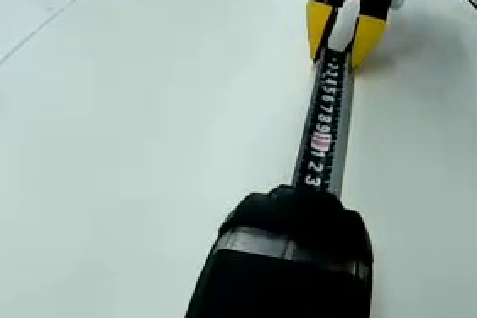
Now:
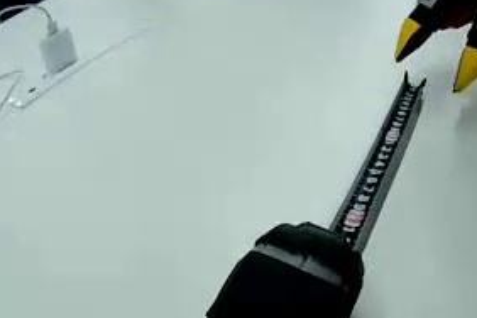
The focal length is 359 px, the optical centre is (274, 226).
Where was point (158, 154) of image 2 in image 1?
[83, 146]
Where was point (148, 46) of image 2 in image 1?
[54, 36]
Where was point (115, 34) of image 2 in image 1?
[20, 33]
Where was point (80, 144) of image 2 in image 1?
out of view
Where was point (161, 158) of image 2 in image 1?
[87, 149]
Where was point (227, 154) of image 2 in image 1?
[159, 128]
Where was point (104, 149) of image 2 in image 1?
[24, 156]
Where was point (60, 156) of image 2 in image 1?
out of view
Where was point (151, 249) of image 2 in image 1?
[98, 257]
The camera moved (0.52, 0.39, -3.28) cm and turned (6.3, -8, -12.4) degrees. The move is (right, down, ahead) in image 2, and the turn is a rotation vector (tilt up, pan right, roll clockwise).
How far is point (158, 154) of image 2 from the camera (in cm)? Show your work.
Same point in image 1: (83, 146)
Lens distortion: too large to triangulate
Estimated depth: about 27.9 cm
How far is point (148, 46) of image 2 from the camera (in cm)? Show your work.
Same point in image 1: (54, 36)
Lens distortion: too large to triangulate
Estimated depth: about 42.5 cm
